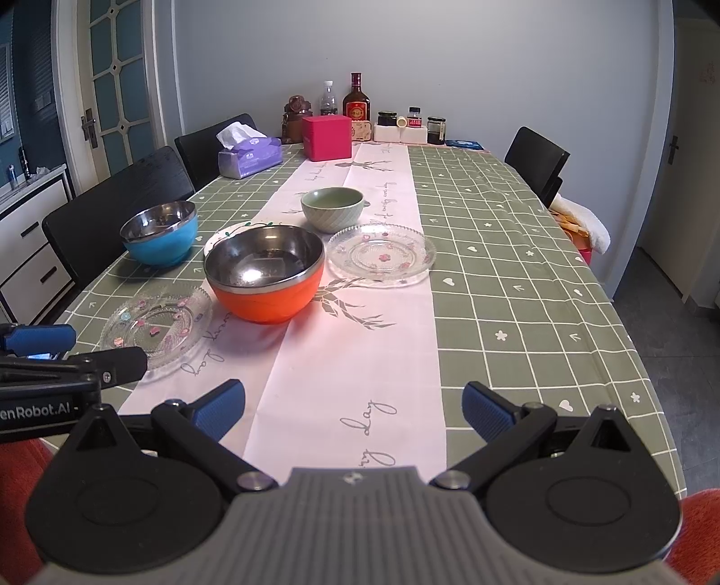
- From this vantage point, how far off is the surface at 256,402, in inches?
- About 10.9 inches from the camera.
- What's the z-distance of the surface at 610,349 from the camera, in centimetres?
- Estimated at 31.1 centimetres.
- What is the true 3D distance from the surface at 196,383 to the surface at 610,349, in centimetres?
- Approximately 45.4 centimetres.
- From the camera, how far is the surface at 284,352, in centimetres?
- The depth is 32.5 centimetres.
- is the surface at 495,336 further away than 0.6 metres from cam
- No
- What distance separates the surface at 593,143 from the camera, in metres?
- It's roughly 1.029 metres from the lens.
